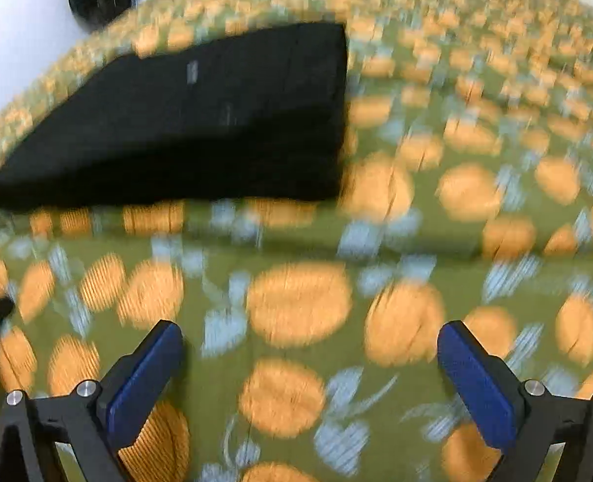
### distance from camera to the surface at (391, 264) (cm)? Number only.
13.9

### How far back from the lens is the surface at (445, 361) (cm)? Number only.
9.8

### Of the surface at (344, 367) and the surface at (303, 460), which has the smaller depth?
surface at (303, 460)

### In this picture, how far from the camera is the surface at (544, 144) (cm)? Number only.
19.1

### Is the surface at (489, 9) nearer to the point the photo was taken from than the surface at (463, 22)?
no

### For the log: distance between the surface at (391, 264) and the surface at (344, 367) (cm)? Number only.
5.4

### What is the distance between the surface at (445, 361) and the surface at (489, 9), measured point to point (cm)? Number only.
86.8

